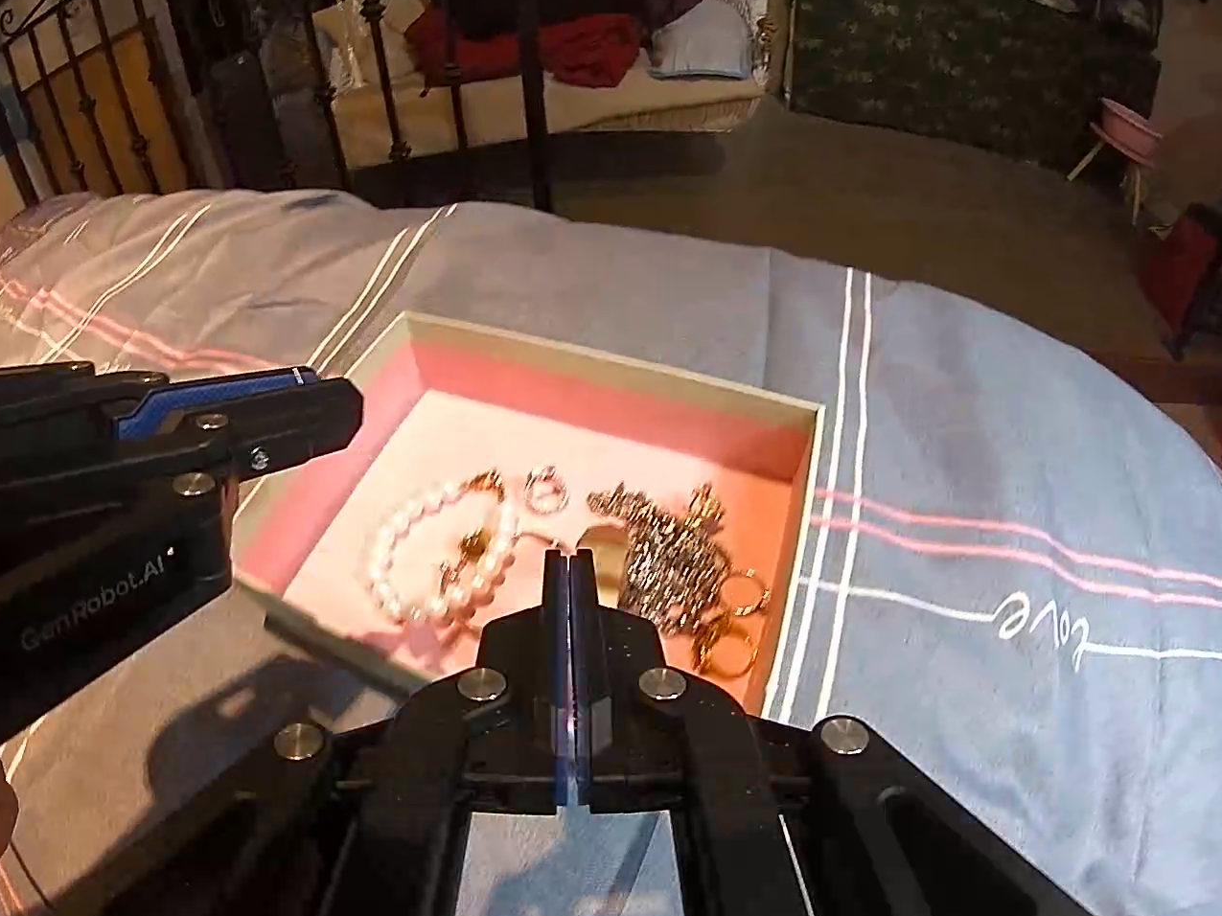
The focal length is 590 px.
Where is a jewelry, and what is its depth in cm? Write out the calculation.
Location: (469, 581)
Endpoints: (368, 588), (518, 521)
Size in the image = √((518 − 368)² + (588 − 521)²) = 164 px
Actual size ≈ 7.1 cm
Depth = focal length × actual size ÷ size in the image = 590 × 7.1 ÷ 164 = 25.5 cm
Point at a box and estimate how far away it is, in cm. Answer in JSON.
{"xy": [458, 399], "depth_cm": 30.3}
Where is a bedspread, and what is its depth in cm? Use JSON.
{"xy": [1039, 589], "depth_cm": 19.0}
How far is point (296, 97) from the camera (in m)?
1.83
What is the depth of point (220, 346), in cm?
37.1
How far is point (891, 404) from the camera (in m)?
0.28
